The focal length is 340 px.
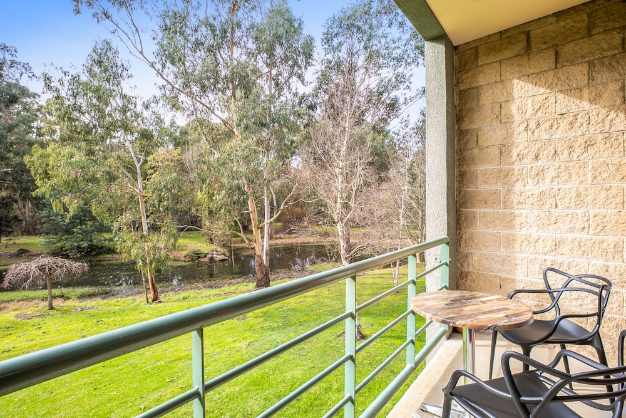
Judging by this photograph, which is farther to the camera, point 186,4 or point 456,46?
point 186,4

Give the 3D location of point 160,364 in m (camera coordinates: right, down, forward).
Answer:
(-4.16, 4.24, 9.16)

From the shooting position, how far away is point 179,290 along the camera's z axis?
1186 centimetres

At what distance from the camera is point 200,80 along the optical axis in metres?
11.5

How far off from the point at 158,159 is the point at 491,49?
10882 millimetres

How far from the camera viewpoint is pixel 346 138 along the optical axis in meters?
9.52

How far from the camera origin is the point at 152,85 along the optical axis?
469 inches

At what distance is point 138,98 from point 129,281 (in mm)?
6200

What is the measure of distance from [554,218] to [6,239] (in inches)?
527

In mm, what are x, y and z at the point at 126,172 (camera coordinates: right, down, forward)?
(-5879, -1166, 10586)

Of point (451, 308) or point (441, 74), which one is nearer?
point (451, 308)

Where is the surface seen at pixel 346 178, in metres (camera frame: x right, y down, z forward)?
(0.94, -0.84, 9.43)

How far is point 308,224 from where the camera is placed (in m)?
10.2

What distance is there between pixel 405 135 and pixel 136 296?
1036 cm

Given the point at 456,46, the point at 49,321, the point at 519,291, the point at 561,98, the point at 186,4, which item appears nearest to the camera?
the point at 519,291

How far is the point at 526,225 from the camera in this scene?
85.6 inches

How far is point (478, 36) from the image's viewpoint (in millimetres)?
2287

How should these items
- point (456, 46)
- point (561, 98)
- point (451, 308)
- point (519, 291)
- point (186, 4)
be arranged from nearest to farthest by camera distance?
1. point (451, 308)
2. point (519, 291)
3. point (561, 98)
4. point (456, 46)
5. point (186, 4)

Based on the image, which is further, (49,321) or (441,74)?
(49,321)

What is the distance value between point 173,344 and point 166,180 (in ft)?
16.6

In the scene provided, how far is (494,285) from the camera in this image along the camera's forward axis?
231cm

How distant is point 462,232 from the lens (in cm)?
242

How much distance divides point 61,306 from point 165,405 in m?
12.5
